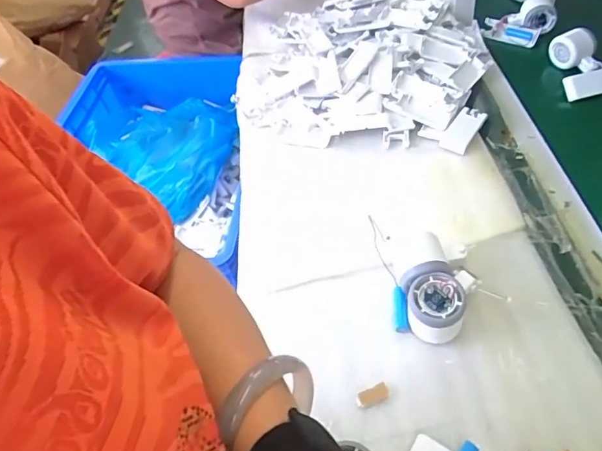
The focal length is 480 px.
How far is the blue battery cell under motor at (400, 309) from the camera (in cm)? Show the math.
Edges: (396, 285), (402, 333)
Real size ≈ 5.3 cm
Size in pixels = √((402 − 396)² + (333 − 285)²) = 48 px
Depth = focal length × real size / size in pixels = 480 × 5.3 / 48 = 53.0 cm
